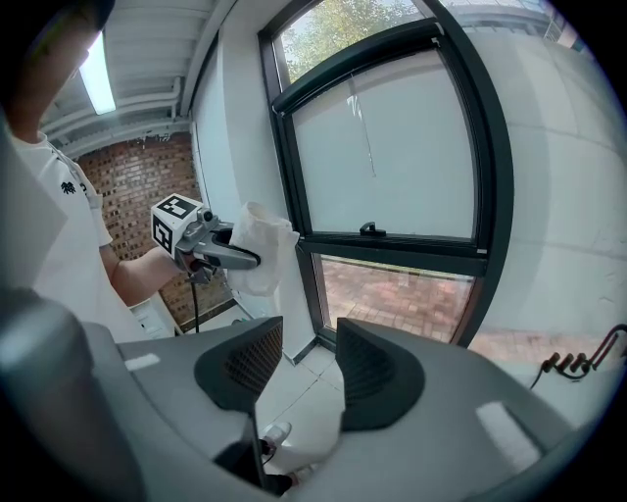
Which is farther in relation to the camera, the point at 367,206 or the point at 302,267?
the point at 302,267

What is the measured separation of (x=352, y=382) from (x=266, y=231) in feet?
0.555

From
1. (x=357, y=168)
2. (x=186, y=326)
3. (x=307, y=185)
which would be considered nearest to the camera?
(x=357, y=168)

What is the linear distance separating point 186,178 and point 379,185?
64.82 inches

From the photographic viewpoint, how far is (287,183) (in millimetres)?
677

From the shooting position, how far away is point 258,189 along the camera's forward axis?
0.610 metres

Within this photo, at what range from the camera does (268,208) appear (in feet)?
2.195

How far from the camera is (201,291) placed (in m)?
1.406

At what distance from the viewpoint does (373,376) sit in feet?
0.186

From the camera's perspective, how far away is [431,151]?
345 millimetres

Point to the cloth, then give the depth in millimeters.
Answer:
[264, 257], 194 millimeters

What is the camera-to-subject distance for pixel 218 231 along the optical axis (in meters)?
0.230

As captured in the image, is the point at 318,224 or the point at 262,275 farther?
the point at 318,224

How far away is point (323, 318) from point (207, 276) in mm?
1047

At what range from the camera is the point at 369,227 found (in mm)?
571

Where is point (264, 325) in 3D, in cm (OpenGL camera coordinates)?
(-2.9, -4.6, -8.0)

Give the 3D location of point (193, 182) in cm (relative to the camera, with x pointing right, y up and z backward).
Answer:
(-116.6, 63.7, -115.0)

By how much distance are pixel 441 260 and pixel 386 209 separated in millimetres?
272
